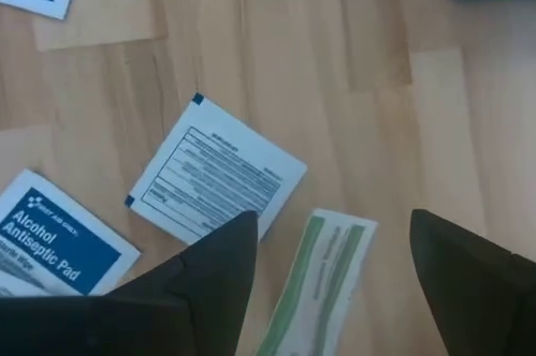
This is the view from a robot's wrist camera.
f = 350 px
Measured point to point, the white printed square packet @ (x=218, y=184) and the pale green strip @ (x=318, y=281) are 5.4 centimeters apart.
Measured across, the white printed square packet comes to 5.1 centimeters.
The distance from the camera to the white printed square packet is 13.1 centimeters.
